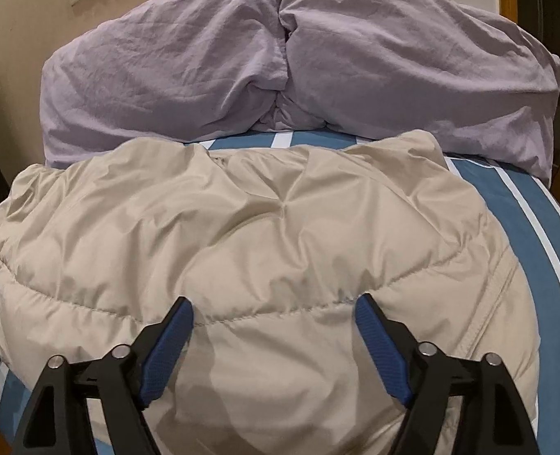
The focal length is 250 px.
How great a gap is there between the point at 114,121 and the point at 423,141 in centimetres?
48.3

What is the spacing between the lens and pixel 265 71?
33.1 centimetres

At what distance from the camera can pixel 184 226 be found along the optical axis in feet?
0.464

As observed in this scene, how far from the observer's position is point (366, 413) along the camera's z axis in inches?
3.20

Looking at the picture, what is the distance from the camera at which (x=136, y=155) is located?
0.586 ft

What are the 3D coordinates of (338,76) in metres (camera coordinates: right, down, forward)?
(0.086, -0.217, 0.312)

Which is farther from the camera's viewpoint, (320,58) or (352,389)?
(320,58)

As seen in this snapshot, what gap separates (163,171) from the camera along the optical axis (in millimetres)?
181

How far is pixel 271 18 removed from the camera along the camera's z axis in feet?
1.029

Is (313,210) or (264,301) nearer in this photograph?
(264,301)

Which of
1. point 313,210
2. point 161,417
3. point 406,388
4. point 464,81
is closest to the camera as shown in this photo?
point 406,388

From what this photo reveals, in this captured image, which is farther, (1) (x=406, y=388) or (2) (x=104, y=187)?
(2) (x=104, y=187)

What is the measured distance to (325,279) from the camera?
0.385 ft

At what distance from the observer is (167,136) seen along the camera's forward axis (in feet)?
1.312

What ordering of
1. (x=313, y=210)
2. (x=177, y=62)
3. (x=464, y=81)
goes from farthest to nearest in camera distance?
1. (x=177, y=62)
2. (x=464, y=81)
3. (x=313, y=210)

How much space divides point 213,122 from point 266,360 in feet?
1.286

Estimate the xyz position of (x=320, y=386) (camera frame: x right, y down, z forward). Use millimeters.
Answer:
(17, 66, 90)

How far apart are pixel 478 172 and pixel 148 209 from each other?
0.440 meters

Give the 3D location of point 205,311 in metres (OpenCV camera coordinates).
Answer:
(-0.035, 0.040, 0.112)

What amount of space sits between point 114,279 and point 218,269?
0.060 m

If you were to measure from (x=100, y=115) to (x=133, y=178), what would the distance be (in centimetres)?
34.7

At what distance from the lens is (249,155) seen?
0.197 meters

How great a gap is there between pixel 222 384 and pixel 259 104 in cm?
40.1
